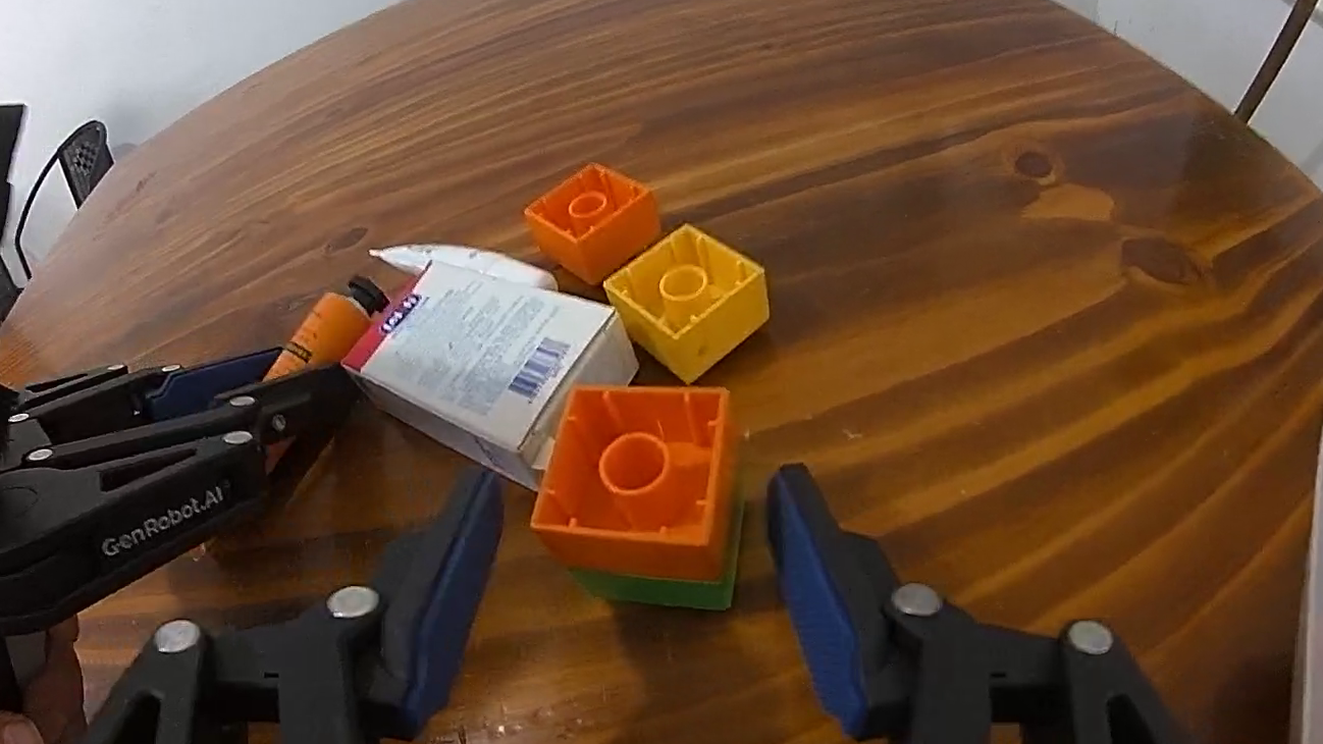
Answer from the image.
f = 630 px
Q1. Ranking the objects by how close they appear to the image's bottom edge, closest first, does the small orange block at (635, 495) rank above the yellow block at (692, 298)?
A) yes B) no
A1. A

Q2. Starting at the camera, which would the arm touch after the longer straight move, the yellow block at (692, 298) or the small orange block at (635, 495)?
A) the yellow block B) the small orange block
A2. A

Q3. Which of the yellow block at (692, 298) or the small orange block at (635, 495) could a straight wire from the camera reach only using the longer length?
A) the small orange block B) the yellow block
A3. B

Q4. Tearing strips off a print of this image starting at its bottom, which of the yellow block at (692, 298) or the small orange block at (635, 495) is torn away first?
A) the yellow block B) the small orange block
A4. B

